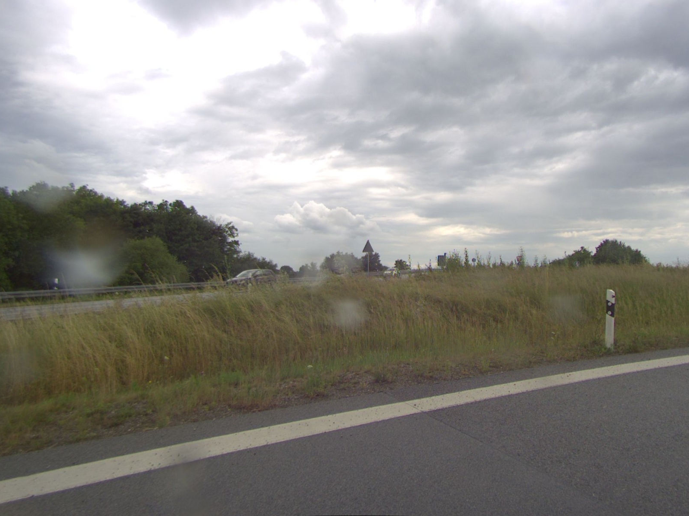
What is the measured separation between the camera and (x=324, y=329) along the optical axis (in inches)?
365

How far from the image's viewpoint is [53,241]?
115ft

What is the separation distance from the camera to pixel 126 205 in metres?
73.5

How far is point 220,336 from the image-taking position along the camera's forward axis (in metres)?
8.35

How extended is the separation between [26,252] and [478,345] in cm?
4267

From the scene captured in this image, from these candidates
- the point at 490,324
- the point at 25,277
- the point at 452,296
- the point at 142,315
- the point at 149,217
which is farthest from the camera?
the point at 149,217

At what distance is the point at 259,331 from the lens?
8.52 meters

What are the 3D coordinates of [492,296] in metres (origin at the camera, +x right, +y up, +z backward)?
(4.53, -1.12, -12.80)

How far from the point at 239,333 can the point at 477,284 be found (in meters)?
7.53

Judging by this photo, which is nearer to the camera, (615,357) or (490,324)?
(615,357)

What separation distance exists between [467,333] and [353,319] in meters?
2.86

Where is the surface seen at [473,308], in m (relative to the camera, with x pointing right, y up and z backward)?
(3.71, -1.41, -12.06)

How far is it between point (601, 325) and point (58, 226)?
1565 inches

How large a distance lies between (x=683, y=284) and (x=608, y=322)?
1192 cm

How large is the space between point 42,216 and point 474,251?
111ft

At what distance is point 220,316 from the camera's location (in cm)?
930

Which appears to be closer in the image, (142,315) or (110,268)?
(142,315)

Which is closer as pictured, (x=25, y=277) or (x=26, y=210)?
(x=26, y=210)

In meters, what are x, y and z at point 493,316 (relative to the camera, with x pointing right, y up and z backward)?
(4.31, -1.61, -12.06)

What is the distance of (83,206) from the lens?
6908 centimetres

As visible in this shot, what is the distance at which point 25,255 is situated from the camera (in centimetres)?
3618

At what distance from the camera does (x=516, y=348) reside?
7.35 metres

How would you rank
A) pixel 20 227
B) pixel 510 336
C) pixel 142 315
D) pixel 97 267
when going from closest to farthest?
pixel 142 315 → pixel 510 336 → pixel 20 227 → pixel 97 267
